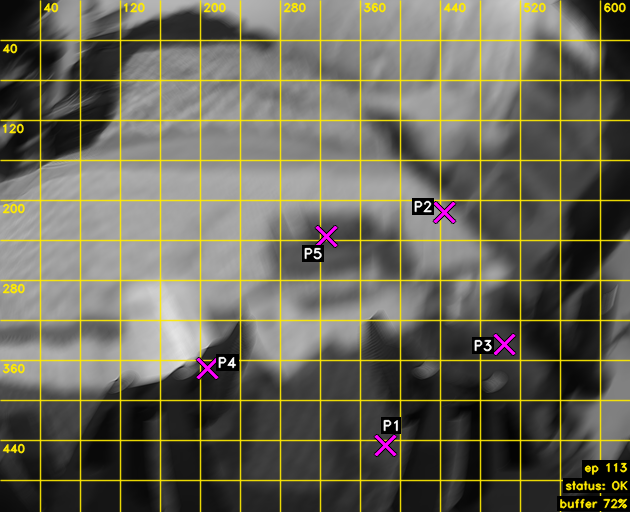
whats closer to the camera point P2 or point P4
Point P4

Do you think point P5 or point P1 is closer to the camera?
Point P1

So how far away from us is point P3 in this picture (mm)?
285 mm

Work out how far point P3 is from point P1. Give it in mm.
283 mm

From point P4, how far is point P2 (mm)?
603 mm

